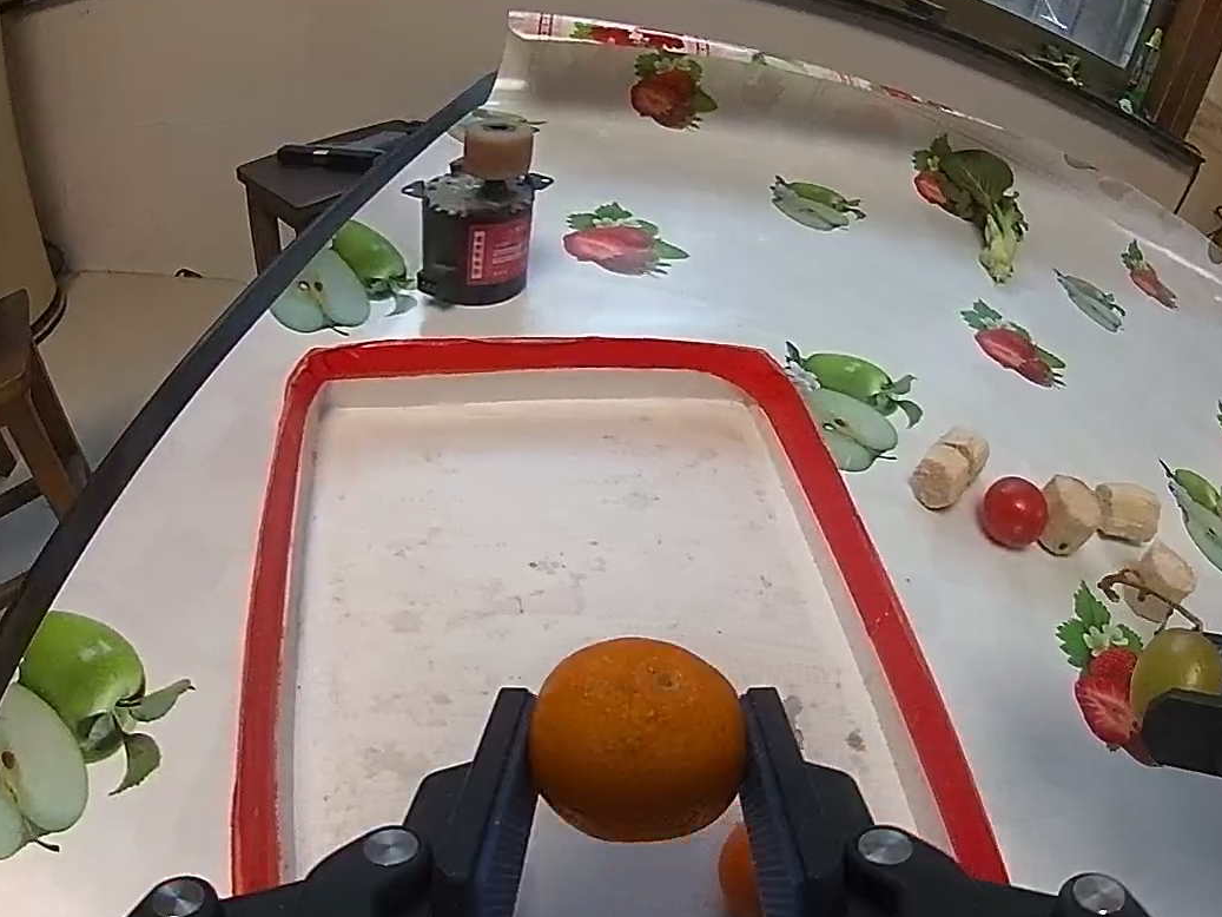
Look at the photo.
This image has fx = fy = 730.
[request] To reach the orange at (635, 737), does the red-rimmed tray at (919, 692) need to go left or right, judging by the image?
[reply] Left.
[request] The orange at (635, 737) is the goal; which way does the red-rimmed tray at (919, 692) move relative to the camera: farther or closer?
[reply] Closer.
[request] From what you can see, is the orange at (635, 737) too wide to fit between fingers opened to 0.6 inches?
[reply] Yes.
